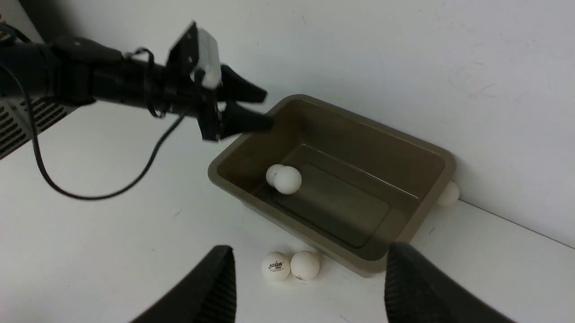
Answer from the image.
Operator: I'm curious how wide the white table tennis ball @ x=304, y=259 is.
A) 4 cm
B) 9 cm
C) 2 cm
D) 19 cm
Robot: A
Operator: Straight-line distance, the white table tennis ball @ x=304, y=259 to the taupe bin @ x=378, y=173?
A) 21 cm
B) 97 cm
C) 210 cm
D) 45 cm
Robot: A
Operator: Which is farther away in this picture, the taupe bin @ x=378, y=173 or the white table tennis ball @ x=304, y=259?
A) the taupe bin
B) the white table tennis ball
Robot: A
